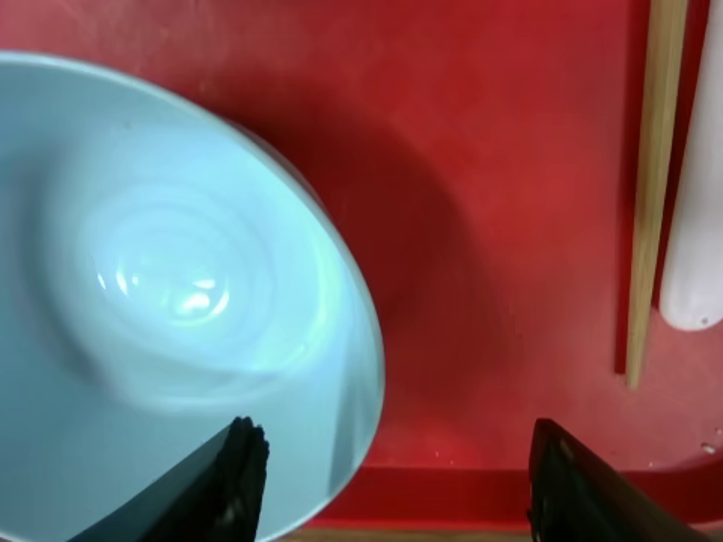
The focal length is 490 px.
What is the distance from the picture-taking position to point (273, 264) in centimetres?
13.9

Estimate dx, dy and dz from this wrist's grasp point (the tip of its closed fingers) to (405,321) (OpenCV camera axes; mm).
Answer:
(7, -19, 54)

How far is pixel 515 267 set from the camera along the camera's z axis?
13.9cm

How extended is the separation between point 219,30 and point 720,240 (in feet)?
0.460

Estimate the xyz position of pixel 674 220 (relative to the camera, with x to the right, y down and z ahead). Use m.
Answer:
(0.086, -0.014, 0.127)

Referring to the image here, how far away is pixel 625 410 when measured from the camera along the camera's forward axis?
159 mm

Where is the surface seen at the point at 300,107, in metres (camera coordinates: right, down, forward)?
(-0.015, -0.041, 0.124)

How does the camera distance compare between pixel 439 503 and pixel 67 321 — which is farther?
pixel 439 503

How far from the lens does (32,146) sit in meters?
0.120

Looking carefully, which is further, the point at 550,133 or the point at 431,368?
the point at 431,368

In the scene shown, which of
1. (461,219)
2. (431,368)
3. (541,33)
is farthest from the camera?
(431,368)

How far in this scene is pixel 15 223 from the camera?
13.3 cm

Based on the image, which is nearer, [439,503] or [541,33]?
[541,33]

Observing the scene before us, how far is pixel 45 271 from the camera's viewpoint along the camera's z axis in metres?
0.141

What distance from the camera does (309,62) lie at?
119mm

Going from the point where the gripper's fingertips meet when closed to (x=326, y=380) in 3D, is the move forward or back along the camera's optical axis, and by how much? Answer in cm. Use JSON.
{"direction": "forward", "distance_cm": 4.7}

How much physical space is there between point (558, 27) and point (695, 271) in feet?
0.253

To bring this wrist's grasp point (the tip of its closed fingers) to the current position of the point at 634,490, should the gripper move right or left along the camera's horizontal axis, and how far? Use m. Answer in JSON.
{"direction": "right", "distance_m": 0.031}

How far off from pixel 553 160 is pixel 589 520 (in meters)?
0.091

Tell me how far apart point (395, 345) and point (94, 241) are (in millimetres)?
90

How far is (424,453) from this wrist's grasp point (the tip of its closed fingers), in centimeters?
8.3

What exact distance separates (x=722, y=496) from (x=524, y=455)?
0.071 m

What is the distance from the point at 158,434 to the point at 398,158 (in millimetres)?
109

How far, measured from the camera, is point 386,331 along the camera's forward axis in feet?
0.494

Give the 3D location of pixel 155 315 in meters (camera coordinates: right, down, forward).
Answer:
(-0.060, 0.013, 0.148)

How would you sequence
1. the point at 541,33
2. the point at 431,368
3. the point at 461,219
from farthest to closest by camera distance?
1. the point at 431,368
2. the point at 461,219
3. the point at 541,33

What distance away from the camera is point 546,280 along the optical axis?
0.141 metres
